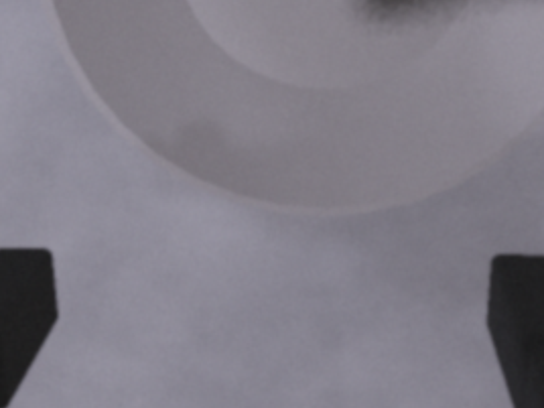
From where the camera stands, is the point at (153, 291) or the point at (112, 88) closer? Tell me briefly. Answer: Going with the point at (112, 88).
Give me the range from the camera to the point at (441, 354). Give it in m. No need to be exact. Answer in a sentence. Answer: The camera is 0.33 m from the point at (441, 354).
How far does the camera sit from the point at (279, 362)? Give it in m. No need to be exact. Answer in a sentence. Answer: The depth is 0.33 m.
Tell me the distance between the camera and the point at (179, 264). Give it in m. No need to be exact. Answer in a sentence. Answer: It's 0.31 m away.
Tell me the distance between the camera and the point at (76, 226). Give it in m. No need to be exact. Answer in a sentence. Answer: It's roughly 0.30 m from the lens.
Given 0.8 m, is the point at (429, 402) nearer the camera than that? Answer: Yes
